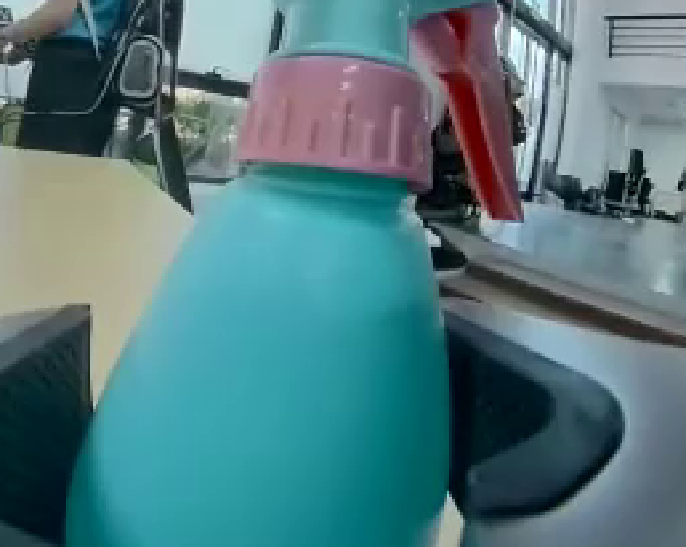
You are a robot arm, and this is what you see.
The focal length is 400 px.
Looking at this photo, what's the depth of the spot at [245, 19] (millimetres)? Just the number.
2205

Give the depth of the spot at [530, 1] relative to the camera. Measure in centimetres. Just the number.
454.7

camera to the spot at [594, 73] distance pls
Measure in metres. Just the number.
6.164

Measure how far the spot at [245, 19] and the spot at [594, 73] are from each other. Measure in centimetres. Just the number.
665.2

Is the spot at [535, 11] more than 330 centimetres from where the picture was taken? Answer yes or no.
Yes.

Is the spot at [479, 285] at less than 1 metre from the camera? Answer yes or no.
No.

